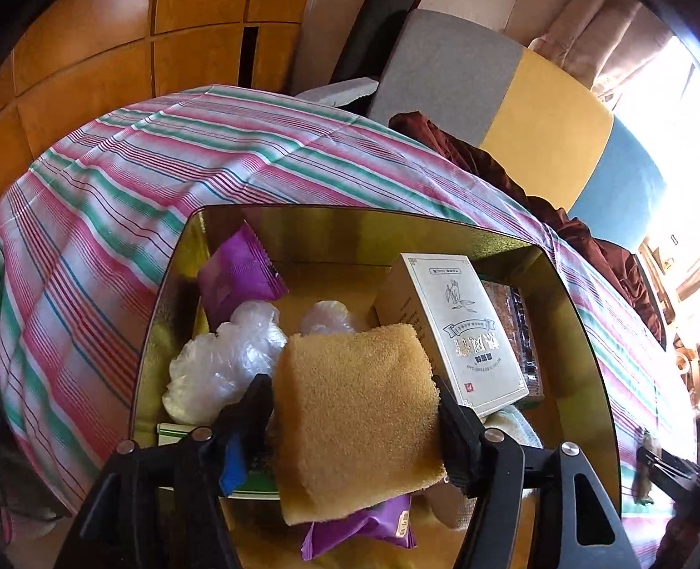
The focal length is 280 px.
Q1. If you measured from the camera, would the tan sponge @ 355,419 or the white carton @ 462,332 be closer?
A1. the tan sponge

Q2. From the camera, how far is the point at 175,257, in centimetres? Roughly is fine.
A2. 12 cm

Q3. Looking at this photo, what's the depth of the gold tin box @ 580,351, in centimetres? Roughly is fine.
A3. 16 cm

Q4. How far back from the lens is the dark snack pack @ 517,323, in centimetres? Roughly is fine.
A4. 18 cm

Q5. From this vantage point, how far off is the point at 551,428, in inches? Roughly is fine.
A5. 6 in

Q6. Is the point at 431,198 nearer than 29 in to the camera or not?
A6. yes

